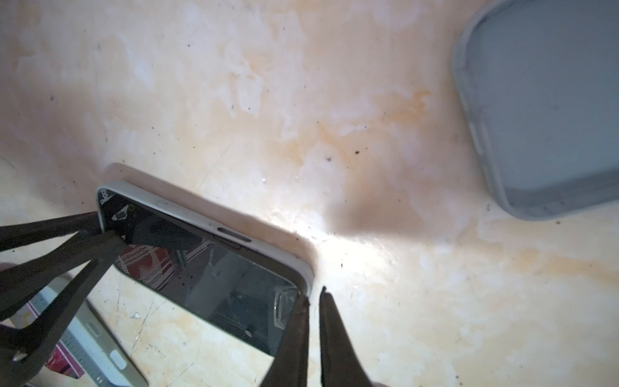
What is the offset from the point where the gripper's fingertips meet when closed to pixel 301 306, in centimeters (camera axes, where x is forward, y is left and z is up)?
(-1.1, 0.4, 0.8)

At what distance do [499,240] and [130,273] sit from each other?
0.773 ft

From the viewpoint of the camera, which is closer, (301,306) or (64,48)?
(301,306)

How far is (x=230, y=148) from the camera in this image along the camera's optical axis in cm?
11.7

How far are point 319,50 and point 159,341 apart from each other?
26.3 centimetres

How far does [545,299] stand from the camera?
0.100 meters

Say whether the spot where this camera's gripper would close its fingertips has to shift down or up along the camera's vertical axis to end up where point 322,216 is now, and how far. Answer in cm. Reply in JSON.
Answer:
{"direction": "up", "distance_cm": 3.6}

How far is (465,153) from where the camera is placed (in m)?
0.089

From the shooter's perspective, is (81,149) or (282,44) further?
(81,149)

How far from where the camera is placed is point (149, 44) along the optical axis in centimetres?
10.9

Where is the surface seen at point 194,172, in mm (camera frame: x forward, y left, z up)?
(128, 71, 9)

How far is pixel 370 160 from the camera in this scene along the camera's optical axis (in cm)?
10.0

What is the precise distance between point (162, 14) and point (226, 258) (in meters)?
0.123

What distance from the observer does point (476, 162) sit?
89mm

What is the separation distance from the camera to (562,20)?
0.230 ft

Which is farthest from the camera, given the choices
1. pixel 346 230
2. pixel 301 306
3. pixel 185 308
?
pixel 185 308

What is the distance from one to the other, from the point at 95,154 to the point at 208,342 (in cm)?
15.7

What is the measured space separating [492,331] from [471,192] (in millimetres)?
74

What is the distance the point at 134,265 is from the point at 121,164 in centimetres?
7.1

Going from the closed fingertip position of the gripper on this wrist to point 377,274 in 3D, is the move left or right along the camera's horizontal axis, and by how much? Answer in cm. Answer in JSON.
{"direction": "right", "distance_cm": 3.5}

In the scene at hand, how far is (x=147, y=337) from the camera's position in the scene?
0.205m

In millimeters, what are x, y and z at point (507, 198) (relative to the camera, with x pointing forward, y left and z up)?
(86, -77, -4)

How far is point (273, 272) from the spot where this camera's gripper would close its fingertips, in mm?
31

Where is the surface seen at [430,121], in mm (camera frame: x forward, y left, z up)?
(89, -48, 26)

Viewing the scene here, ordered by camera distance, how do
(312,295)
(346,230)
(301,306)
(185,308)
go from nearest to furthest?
(301,306) → (346,230) → (312,295) → (185,308)

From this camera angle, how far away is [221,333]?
172 millimetres
